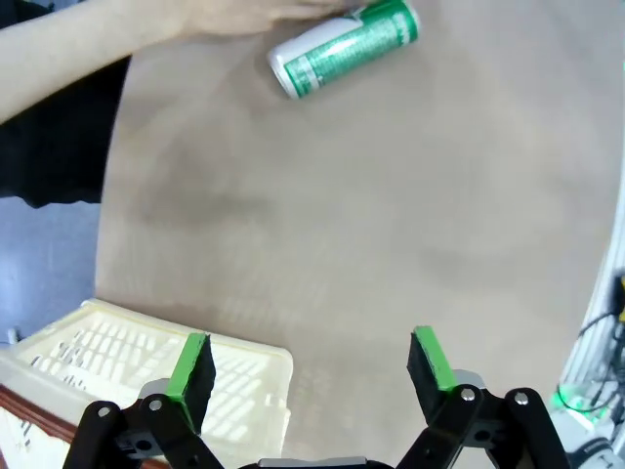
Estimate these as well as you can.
1. Which is further off, pixel x=51, y=213 or pixel x=210, y=270?
A: pixel x=210, y=270 B: pixel x=51, y=213
B
2. how far behind pixel x=291, y=343, depth-wise, is pixel x=7, y=259?
A: 333.9 centimeters B: 638.2 centimeters C: 91.4 centimeters D: 174.7 centimeters
C
3. the camera and pixel x=326, y=443 more than 15 centimeters apart?
A: Yes B: No
A
4. Which is nearer to us in this shot, pixel x=33, y=349 or pixel x=435, y=82?
A: pixel x=33, y=349 B: pixel x=435, y=82
A
